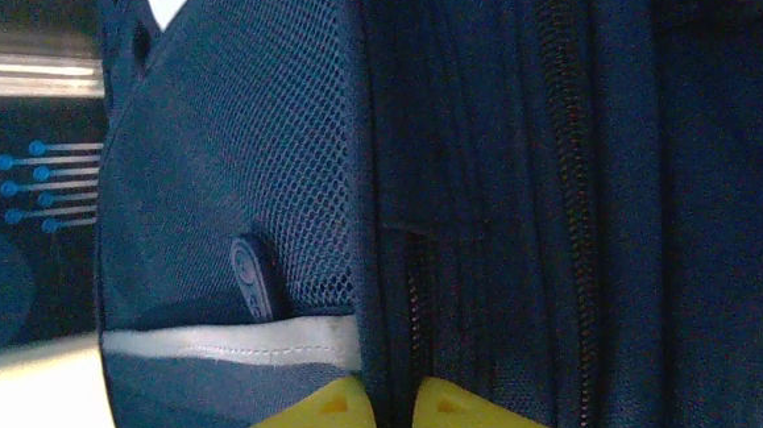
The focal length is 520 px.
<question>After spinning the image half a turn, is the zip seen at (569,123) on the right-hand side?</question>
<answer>no</answer>
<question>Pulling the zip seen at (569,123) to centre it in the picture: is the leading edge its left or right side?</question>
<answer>left</answer>
